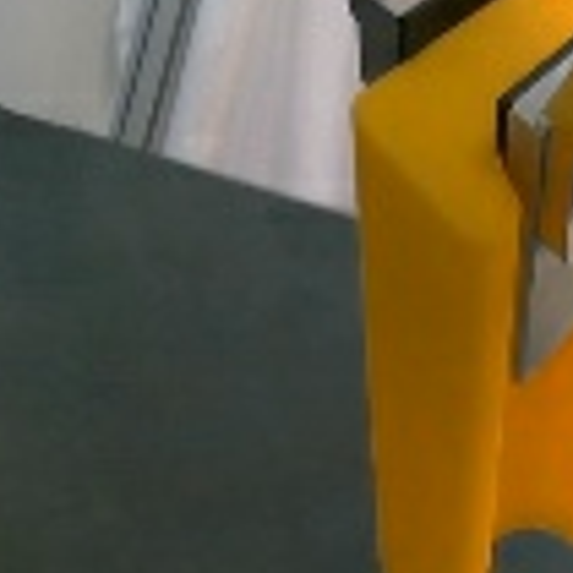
Prompt: Where along the depth axis is pixel (166, 330), counting from the camera?
(A) 63 millimetres
(B) 204 millimetres
(C) 366 millimetres
(D) 114 millimetres
Response: C

Prompt: distance camera pixel (117, 79)
(A) 1271 millimetres
(B) 639 millimetres
(C) 901 millimetres
Response: C

Prompt: is pixel (526, 144) nearer to camera compared to pixel (51, 95)
(A) Yes
(B) No
Response: A

